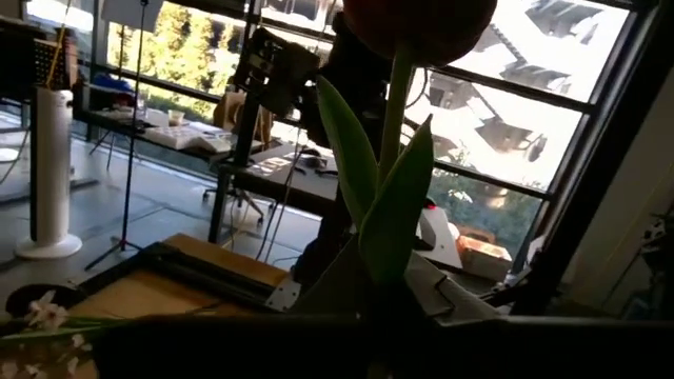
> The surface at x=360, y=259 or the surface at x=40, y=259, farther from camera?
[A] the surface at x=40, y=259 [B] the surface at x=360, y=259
[A]
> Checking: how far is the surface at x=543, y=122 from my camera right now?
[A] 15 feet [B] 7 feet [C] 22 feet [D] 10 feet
[D]
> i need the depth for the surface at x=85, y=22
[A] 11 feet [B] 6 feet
[A]
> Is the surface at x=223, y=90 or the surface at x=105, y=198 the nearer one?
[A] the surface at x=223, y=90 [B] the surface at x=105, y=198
[B]
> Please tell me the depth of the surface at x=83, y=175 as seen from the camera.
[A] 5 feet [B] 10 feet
[B]
